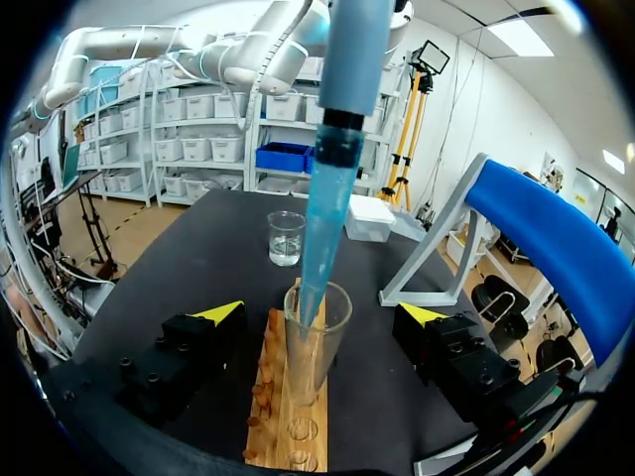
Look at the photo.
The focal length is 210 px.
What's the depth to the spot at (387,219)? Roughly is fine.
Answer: 47 cm
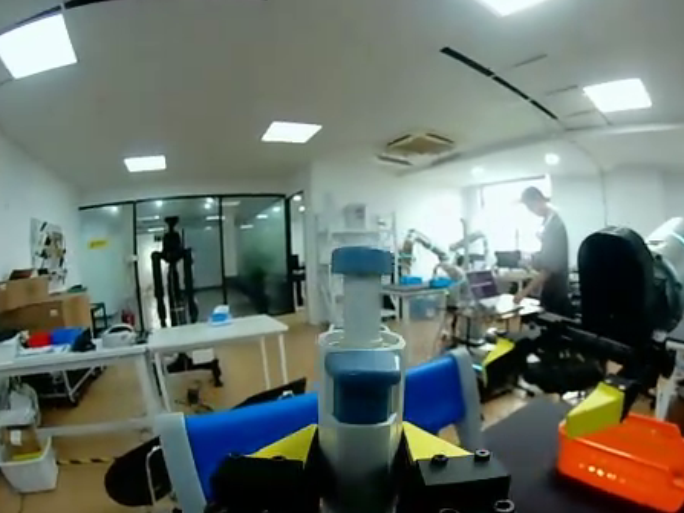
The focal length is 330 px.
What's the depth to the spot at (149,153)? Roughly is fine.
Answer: 358 cm
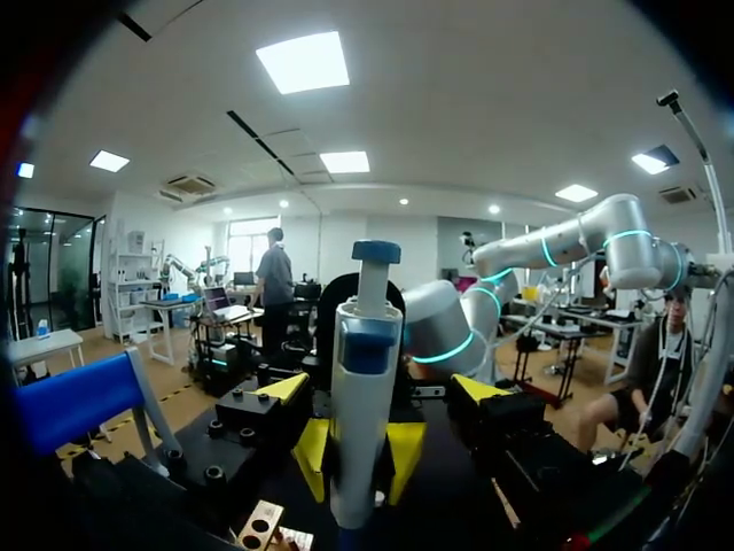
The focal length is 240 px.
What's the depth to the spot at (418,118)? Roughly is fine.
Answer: 195 cm
